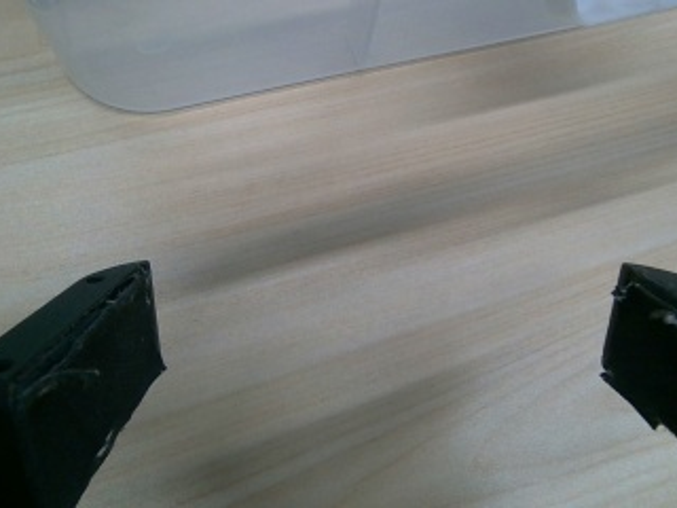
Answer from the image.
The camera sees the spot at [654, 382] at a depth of 7.6 centimetres.
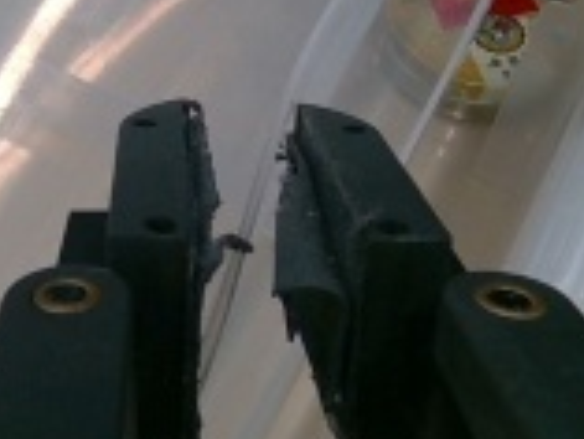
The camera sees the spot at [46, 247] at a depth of 28.1 centimetres.
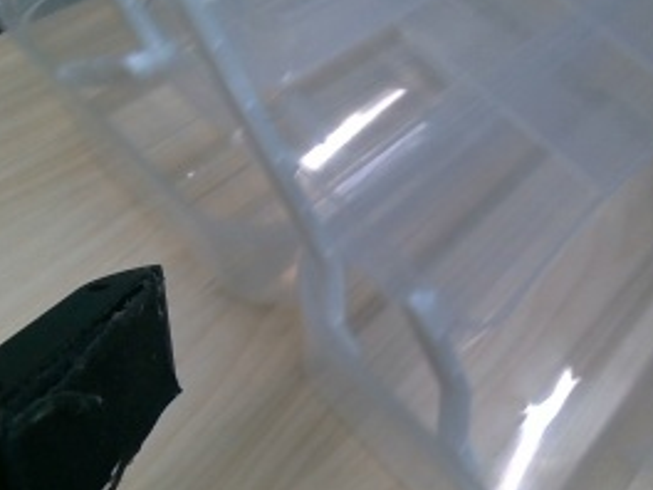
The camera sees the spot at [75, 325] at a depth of 7.4 centimetres.
